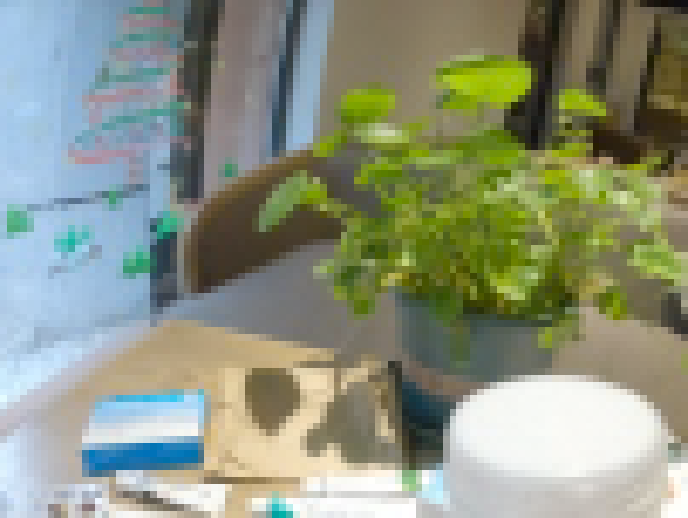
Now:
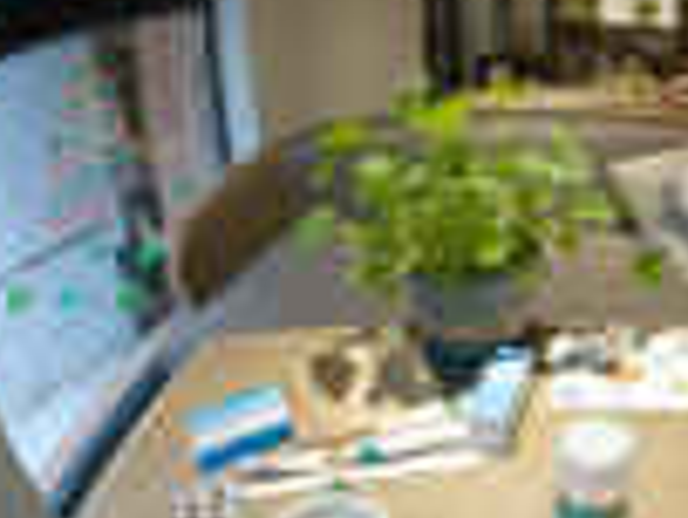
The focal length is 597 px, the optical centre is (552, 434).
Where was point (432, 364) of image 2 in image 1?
[400, 418]
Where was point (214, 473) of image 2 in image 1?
[97, 478]
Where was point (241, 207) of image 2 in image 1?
[273, 202]
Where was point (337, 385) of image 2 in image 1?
[273, 411]
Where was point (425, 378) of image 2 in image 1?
[387, 434]
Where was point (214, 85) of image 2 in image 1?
[284, 70]
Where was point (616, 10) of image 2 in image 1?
out of view
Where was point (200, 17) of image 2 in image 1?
out of view
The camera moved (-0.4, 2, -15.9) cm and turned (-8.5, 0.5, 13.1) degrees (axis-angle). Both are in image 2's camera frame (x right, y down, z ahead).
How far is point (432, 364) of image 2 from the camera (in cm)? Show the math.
Match in image 1: (400, 418)
Lens distortion: small
With the camera's turn undone = (400, 418) rotated by (8.5, -0.5, -13.1) degrees = (383, 365)
Disparity in x = 383 - 432 = -49 px
Pixels from centre = 383 - 552 = -169 px
Depth = (focal length * move right - pixels from centre * move ahead) / disparity = (597 * (-0.4) - (-169) * (-15.9)) / (-49) = (-238.8 - 2687.1) / (-49) = -2925.9 / (-49) = 59.7 cm
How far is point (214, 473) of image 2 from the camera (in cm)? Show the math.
Match in image 1: (97, 478)
Lens distortion: too large to triangulate
Depth ~ 50.4 cm
